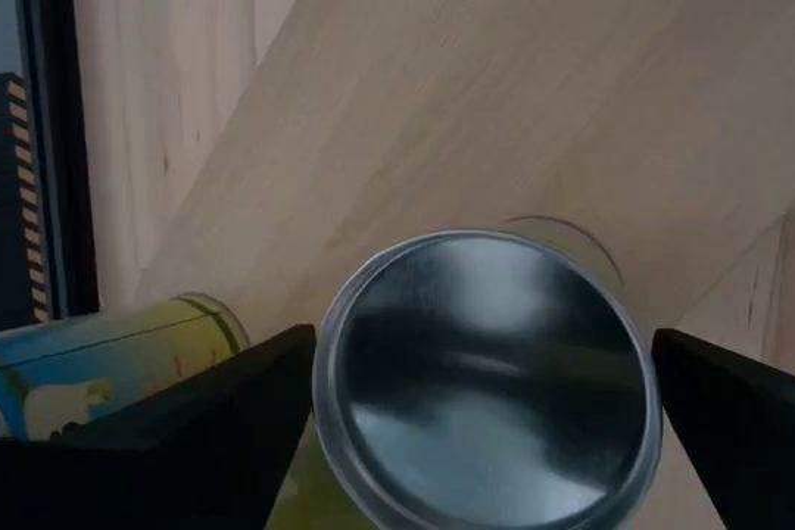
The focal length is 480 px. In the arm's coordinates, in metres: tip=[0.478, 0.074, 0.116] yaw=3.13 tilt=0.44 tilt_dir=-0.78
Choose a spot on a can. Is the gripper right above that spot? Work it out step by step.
Can: pixel (69, 368)
Spot straight below the gripper: (497, 352)
Error right in the picture ≈ -0.141 m
Error up in the picture ≈ -0.015 m
Picture right, in the arm's axes = (cos(yaw), sin(yaw)) = (cos(3.13), sin(3.13)) = (-1.000, 0.012)
Picture up, in the arm's axes = (-sin(yaw), cos(yaw)) = (-0.012, -1.000)
Move = error right × picture right + error up × picture up = -0.141 × (-1.000, 0.012) + (-0.015) × (-0.012, -1.000) = (0.141, 0.013) m
New position = tip + move = (0.478, 0.074) + (0.141, 0.013) = (0.619, 0.087) m
Length of the move = √(0.141² + 0.013²) = 0.142 m
Lined up (within 0.02 m)? 0.142 ≥ 0.02, so no
